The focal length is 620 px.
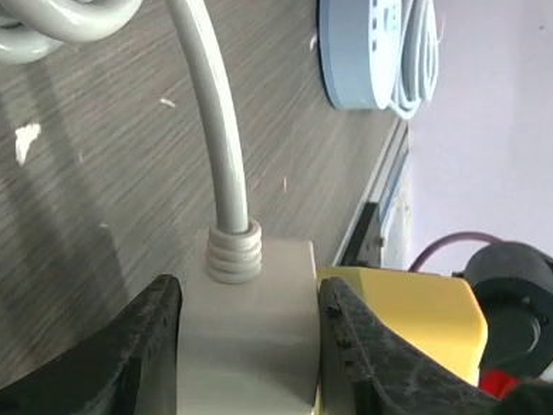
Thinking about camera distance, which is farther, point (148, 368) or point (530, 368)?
point (530, 368)

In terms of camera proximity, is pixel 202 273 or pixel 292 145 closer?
pixel 202 273

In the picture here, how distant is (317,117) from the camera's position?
1.173 ft

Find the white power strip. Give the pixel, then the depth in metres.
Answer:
[246,370], 0.125 metres

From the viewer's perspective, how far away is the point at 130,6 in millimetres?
116

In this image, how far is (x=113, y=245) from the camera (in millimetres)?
171

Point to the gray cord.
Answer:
[201, 73]

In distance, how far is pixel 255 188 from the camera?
27.1 cm

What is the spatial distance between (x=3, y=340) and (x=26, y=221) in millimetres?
27

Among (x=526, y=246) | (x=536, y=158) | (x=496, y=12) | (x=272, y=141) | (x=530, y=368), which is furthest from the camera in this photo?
(x=536, y=158)

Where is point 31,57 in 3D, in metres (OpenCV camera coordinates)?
(-0.047, -0.029, 0.117)

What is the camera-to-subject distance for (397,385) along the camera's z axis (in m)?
0.081

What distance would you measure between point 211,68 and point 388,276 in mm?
79

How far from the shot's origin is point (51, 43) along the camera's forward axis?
0.394 ft

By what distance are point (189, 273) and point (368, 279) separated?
2.09 inches

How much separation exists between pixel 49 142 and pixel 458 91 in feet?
1.919

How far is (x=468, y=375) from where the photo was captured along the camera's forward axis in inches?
6.23

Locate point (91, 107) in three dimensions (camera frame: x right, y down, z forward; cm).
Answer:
(-4.8, -2.6, 15.7)

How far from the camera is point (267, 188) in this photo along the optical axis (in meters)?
0.287
